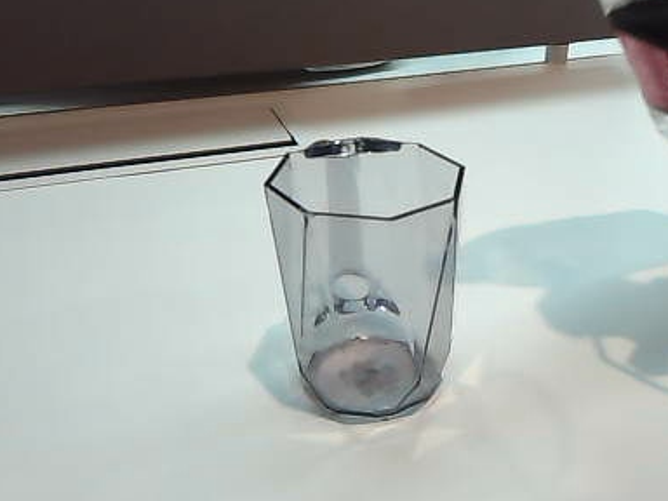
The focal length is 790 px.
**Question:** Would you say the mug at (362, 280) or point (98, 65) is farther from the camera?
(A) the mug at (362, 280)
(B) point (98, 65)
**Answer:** (B)

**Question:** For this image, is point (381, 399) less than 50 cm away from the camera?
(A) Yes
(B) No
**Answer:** (A)

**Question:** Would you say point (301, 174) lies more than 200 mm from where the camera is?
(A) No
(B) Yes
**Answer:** (B)

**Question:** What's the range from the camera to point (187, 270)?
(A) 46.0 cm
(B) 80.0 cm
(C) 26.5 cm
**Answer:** (A)

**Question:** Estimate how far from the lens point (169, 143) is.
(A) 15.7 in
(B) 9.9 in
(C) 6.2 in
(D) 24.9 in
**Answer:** (D)

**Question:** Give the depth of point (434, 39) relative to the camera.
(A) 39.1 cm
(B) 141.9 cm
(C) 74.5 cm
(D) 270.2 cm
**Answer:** (C)

